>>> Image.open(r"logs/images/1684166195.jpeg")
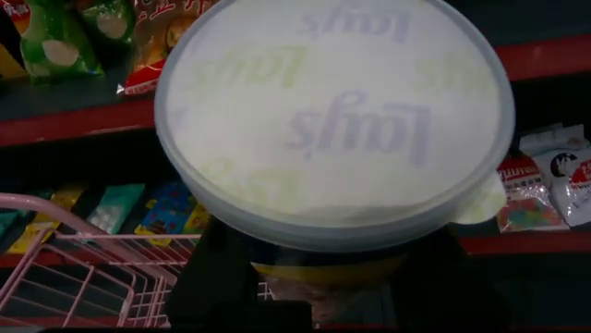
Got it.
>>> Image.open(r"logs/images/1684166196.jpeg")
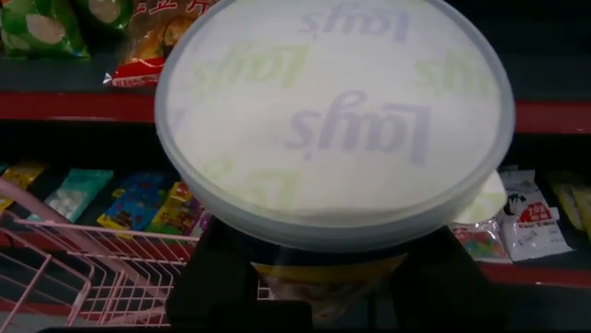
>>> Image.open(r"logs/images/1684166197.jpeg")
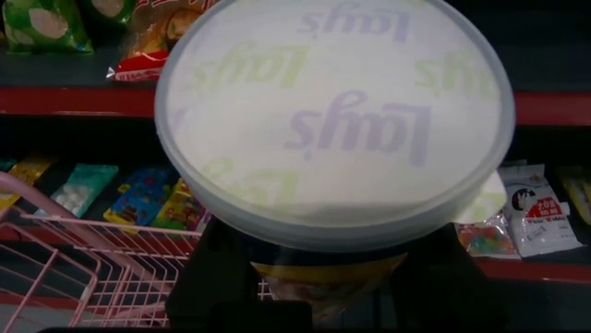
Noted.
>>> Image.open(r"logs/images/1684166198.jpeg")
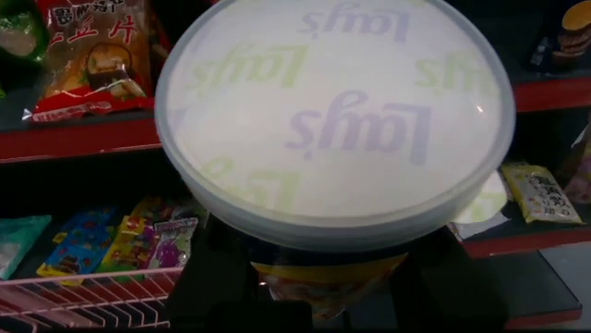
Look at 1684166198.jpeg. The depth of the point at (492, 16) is 0.648m.
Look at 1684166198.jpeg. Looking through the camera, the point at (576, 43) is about 0.417m away.
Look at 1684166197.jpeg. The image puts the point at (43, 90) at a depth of 0.450m.
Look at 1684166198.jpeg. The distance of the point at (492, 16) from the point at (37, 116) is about 0.852m.
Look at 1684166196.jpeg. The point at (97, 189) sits 0.832m from the camera.
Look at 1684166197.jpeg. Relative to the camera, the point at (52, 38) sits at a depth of 0.514m.
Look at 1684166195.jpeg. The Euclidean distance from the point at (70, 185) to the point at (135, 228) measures 0.390m.
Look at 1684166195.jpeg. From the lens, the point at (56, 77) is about 0.562m away.
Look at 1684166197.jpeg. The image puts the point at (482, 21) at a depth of 0.526m.
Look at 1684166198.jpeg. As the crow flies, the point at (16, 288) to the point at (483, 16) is 0.989m.
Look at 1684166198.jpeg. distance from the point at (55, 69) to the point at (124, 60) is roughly 0.098m
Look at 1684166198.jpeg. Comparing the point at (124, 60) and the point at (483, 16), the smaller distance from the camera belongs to the point at (124, 60).
